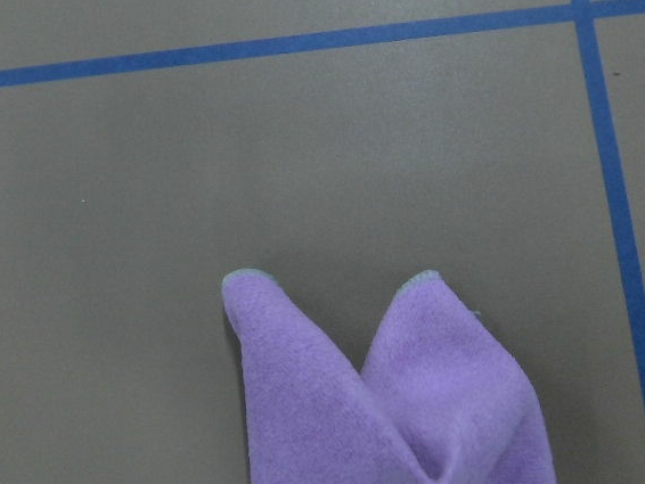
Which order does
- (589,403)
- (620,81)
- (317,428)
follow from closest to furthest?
(317,428)
(589,403)
(620,81)

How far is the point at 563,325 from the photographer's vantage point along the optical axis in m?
0.26

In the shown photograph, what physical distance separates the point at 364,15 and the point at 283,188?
0.350 feet

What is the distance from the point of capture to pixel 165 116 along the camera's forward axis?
0.943 ft

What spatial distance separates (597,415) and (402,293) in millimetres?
109

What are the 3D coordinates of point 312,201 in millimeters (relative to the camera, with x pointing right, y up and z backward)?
(-5, 21, -275)

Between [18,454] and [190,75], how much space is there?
215 mm

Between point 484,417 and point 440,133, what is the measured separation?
0.15m

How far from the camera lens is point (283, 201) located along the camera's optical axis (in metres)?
0.28

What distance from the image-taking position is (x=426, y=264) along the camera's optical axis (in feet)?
0.87

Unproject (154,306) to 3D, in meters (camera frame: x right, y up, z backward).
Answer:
(-0.086, -0.033, -0.271)

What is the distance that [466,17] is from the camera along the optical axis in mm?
286

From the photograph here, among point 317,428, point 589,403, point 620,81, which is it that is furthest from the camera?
point 620,81

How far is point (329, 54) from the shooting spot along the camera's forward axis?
0.29m

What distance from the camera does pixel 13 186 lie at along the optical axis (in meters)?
0.29

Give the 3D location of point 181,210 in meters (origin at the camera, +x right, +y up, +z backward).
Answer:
(-0.074, 0.017, -0.279)

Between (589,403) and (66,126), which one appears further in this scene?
(66,126)

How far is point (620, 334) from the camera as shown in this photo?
254 millimetres

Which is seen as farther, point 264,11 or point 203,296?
point 264,11

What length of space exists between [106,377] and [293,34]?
8.13 inches

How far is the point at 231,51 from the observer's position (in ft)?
0.96

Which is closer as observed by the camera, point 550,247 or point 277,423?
point 277,423

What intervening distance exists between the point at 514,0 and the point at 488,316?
0.563 feet
